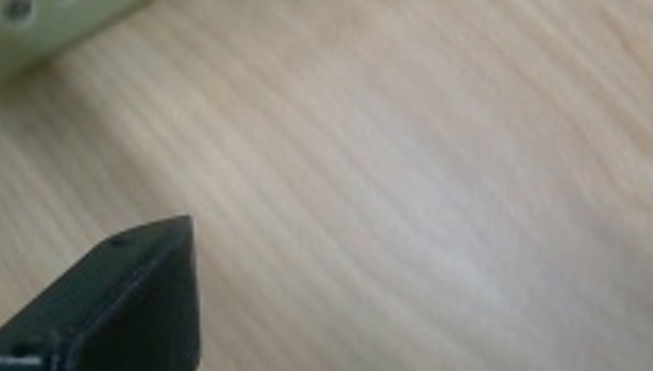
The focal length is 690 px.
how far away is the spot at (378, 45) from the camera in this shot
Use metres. approx. 0.222 metres
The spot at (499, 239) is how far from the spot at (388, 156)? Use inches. approx. 1.6 inches
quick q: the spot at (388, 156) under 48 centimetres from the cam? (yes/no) yes
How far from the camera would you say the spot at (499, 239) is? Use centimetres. approx. 18.2 centimetres
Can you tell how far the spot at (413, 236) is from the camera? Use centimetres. approx. 18.5 centimetres
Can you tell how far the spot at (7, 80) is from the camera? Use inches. approx. 8.9 inches
